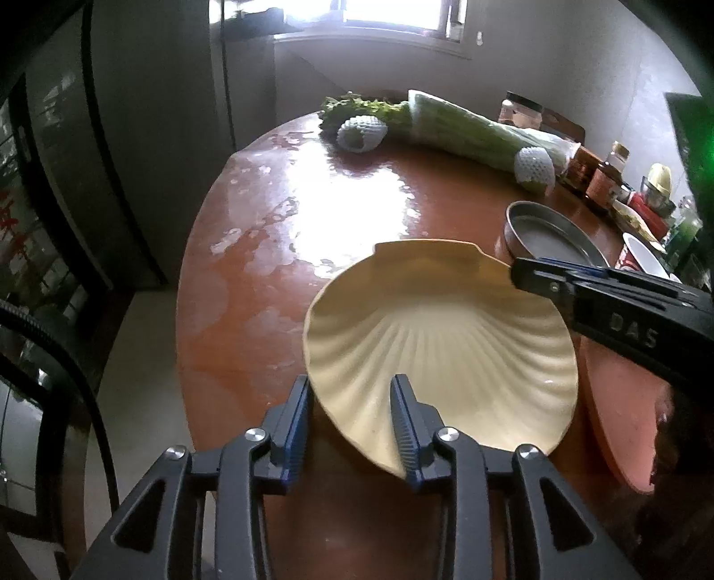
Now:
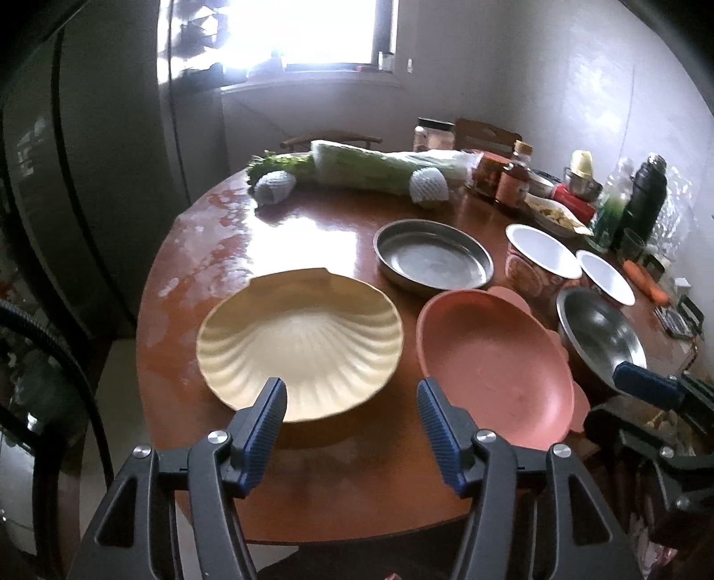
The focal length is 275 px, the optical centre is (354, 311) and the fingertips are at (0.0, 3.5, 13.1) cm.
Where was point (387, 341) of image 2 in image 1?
[555, 358]
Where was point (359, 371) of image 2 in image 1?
[526, 396]
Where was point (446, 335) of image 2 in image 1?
[592, 353]
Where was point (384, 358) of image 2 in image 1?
[559, 382]
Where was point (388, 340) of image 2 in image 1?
[556, 357]
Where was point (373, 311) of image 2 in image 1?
[531, 313]
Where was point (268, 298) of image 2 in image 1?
[393, 273]
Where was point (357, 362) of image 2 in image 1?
[524, 384]
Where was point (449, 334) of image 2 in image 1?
[593, 350]
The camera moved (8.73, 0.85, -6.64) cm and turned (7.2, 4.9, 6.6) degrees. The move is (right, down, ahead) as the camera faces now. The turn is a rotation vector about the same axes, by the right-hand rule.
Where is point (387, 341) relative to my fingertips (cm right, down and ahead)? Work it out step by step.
In image 1: (555, 358)
Lens distortion: too large to triangulate
Depth ≈ 20.3 cm
Right of the camera = (x - centre x) × depth / focal length = (387 - 354) × 20.3 / 275 = 2.4 cm
Down from the camera = (y - centre y) × depth / focal length = (341 - 311) × 20.3 / 275 = 2.2 cm
Offset = (right, down, depth) - fingertips = (2.4, 2.2, 20.3) - (0.0, 3.5, 13.1) = (2.4, -1.3, 7.2) cm
Would closing now pinch that exact spot? no
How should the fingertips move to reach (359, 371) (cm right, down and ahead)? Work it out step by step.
In image 1: (526, 396)
Lens distortion: too large to triangulate
Depth ≈ 19.6 cm
Right of the camera = (x - centre x) × depth / focal length = (359 - 354) × 19.6 / 275 = 0.4 cm
Down from the camera = (y - centre y) × depth / focal length = (371 - 311) × 19.6 / 275 = 4.3 cm
Offset = (right, down, depth) - fingertips = (0.4, 4.3, 19.6) - (0.0, 3.5, 13.1) = (0.4, 0.8, 6.5) cm
Would closing now pinch that exact spot? no
